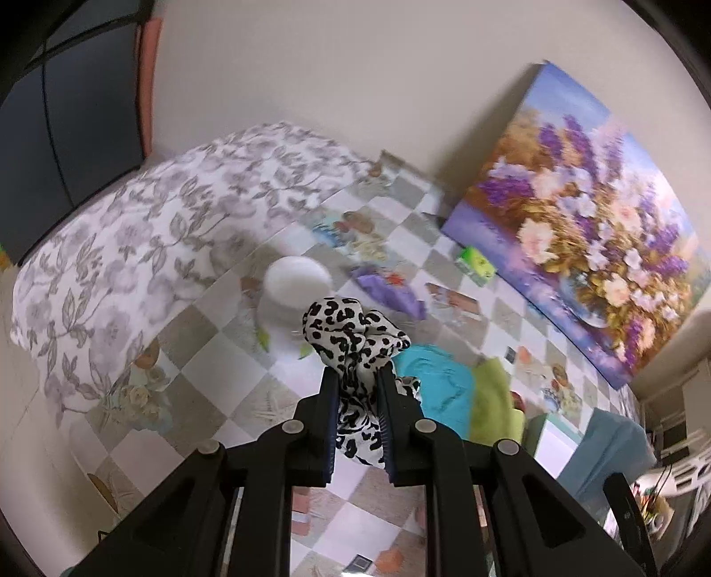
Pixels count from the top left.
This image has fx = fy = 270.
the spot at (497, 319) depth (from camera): 38.8 cm
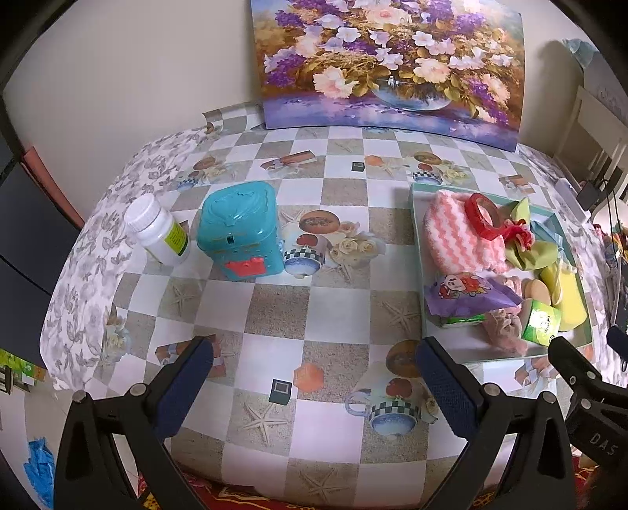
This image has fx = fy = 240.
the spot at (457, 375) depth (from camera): 7.3 cm
